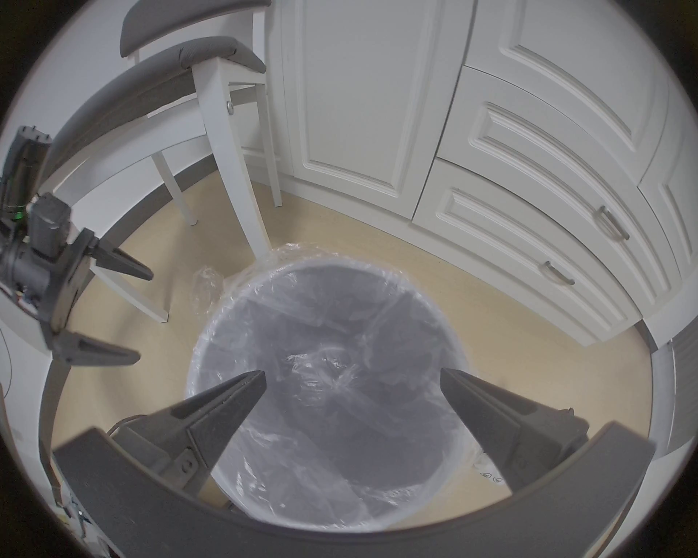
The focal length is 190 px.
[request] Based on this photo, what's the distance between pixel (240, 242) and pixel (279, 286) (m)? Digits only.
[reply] 0.430
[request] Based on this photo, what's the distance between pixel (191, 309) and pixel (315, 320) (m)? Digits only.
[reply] 0.394
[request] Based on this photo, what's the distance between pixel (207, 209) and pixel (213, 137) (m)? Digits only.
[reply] 0.637
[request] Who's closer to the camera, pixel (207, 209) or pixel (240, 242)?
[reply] pixel (240, 242)
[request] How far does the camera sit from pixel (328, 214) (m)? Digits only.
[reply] 0.592
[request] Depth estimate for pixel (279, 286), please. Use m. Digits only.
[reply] 0.179
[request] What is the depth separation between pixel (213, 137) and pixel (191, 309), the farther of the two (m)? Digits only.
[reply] 0.253
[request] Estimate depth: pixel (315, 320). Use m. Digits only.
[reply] 0.212
